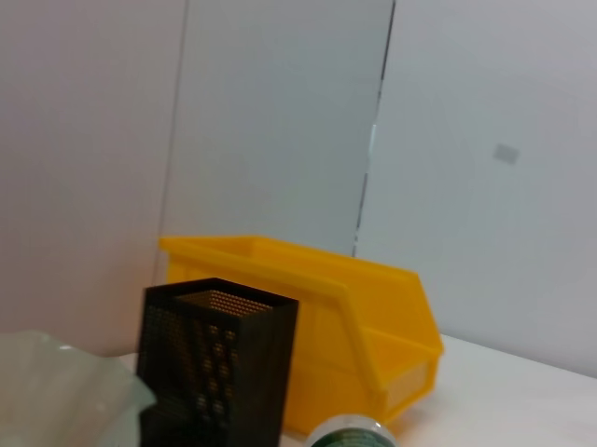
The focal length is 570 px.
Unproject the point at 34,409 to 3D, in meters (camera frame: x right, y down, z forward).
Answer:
(-0.153, 0.109, 0.340)

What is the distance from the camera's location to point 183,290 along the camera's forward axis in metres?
0.377

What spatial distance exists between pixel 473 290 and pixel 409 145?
0.223 meters

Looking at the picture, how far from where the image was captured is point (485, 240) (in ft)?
2.548

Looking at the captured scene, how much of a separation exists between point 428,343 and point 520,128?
1.298 feet

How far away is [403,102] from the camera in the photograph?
0.829 m

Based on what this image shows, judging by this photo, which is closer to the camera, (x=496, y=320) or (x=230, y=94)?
(x=230, y=94)

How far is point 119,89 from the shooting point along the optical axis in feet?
1.628

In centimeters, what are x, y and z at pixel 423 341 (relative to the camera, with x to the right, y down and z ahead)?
(11.2, 9.8, 48.4)

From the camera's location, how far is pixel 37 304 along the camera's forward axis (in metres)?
0.466

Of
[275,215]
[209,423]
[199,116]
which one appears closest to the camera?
[209,423]

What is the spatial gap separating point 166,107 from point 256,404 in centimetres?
30.8

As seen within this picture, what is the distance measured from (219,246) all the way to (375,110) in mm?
413

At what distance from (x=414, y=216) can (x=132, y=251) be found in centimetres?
43.6

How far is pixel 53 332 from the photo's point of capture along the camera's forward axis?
48.4cm

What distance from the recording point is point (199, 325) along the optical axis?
0.310 metres

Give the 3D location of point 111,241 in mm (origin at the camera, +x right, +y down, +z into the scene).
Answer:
(-164, 14, 517)

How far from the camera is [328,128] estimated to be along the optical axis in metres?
0.796

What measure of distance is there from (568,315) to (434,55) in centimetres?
39.3

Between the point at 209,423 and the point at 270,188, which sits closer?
the point at 209,423

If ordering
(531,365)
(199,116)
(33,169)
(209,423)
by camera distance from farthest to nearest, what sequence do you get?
(531,365) > (199,116) > (33,169) > (209,423)

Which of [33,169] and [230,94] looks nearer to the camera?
[33,169]

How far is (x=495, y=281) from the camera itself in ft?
2.530
